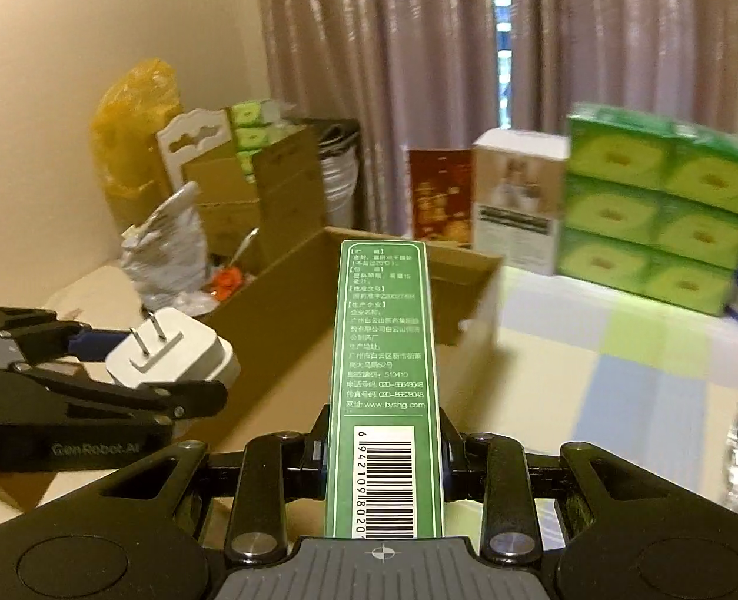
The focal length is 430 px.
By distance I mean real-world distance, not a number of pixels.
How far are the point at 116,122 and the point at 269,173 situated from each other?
58.6cm

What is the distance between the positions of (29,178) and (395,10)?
1.373 meters

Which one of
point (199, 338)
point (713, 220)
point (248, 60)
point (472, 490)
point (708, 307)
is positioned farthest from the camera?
point (248, 60)

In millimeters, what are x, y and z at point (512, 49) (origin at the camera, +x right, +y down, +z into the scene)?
(453, -805, 1193)

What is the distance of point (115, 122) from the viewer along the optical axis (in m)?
1.164

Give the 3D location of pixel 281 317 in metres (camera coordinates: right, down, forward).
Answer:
(-0.092, 0.018, 0.455)

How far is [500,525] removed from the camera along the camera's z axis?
6.1 cm

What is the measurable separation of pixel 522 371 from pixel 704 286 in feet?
0.978

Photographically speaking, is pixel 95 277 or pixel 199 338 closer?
pixel 199 338

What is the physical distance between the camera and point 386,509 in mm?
87

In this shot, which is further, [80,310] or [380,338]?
[80,310]

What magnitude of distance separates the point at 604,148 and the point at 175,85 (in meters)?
1.381

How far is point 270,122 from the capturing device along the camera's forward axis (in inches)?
51.88

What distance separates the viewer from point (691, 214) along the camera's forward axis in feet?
1.415

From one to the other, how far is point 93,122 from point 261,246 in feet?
2.579

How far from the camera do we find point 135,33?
4.077 feet

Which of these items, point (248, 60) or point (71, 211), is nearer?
point (71, 211)

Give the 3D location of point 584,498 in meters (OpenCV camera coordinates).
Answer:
(0.038, 0.035, 0.065)

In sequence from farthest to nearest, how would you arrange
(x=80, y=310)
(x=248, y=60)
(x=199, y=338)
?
(x=248, y=60) → (x=80, y=310) → (x=199, y=338)

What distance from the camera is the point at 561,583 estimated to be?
0.045 m

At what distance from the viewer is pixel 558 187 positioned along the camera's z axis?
522 mm

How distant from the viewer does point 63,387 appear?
126 millimetres

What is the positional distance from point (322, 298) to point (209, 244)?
0.838m
